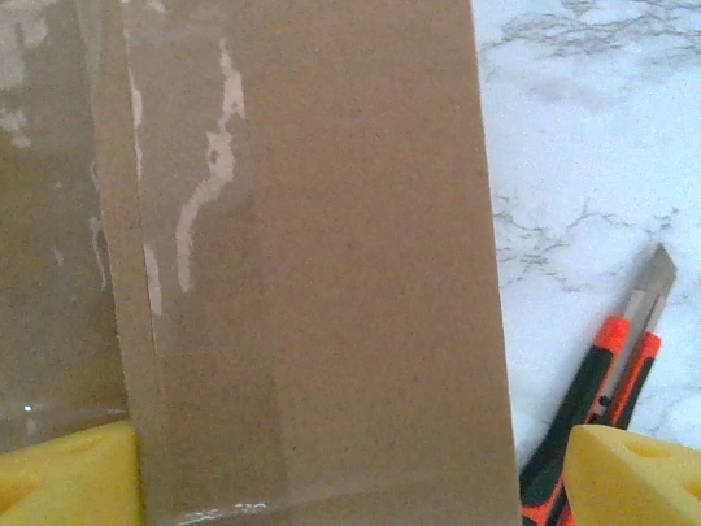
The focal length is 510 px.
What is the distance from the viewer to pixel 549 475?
259 millimetres

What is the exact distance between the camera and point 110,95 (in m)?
0.084

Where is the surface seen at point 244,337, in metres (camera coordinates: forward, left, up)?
(0.086, 0.018, -0.012)

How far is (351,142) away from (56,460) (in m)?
0.066

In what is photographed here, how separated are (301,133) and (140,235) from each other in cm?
3.2

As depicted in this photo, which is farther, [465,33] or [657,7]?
[657,7]

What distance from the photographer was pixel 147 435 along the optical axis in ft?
0.286

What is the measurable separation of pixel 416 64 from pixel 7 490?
0.293 feet

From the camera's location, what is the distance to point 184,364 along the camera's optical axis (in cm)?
8.5

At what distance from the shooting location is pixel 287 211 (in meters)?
0.086

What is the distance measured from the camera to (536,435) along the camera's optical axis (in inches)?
10.74

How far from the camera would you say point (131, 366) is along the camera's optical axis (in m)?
0.085

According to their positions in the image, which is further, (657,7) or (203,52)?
(657,7)

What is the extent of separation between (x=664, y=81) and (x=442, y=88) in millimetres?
255

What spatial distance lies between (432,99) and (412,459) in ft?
0.201

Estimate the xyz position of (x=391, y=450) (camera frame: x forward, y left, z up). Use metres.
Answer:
(0.087, -0.007, -0.032)

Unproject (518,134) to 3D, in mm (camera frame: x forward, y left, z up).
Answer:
(265, -89, 68)

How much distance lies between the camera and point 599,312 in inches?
10.80

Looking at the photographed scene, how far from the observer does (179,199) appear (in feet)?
0.280

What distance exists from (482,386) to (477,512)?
0.021 meters
